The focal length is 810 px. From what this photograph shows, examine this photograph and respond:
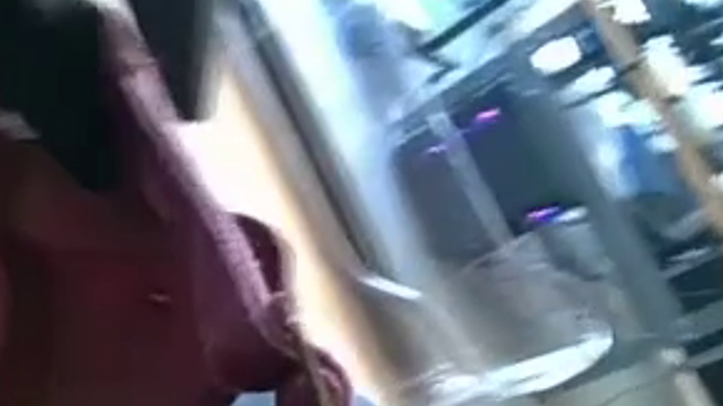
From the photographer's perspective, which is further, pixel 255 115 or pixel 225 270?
pixel 255 115

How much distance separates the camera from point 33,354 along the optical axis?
165mm

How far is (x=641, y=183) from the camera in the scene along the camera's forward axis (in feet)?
10.29

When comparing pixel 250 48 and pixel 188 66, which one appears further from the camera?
pixel 250 48

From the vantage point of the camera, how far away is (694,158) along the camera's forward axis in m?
2.82

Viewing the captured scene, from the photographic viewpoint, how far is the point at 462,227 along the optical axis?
293.7 cm

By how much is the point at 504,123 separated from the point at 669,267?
76.7 cm

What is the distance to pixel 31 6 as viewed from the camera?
14.5 centimetres

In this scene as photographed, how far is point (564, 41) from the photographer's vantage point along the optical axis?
10.052 ft

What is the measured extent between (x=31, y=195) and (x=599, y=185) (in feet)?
9.39

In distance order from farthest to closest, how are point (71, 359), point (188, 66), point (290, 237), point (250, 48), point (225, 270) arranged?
point (250, 48), point (290, 237), point (188, 66), point (71, 359), point (225, 270)

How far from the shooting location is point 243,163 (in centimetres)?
41.8

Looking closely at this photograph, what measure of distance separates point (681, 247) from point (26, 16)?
3.10m

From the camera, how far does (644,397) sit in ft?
12.11

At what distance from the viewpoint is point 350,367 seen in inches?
15.32

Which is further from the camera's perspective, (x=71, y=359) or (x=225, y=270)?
(x=71, y=359)

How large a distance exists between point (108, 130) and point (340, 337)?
0.829 feet

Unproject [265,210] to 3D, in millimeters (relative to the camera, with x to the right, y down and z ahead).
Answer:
(-49, 4, 408)

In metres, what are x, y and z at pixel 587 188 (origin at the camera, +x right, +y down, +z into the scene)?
(0.738, -0.041, 2.878)

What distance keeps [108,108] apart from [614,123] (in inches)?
124.56

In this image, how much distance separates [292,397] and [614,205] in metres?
2.97

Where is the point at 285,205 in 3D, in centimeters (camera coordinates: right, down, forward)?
(-4.1, 0.2, 43.1)

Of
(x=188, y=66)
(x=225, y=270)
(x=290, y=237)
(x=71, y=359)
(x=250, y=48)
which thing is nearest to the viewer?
(x=225, y=270)
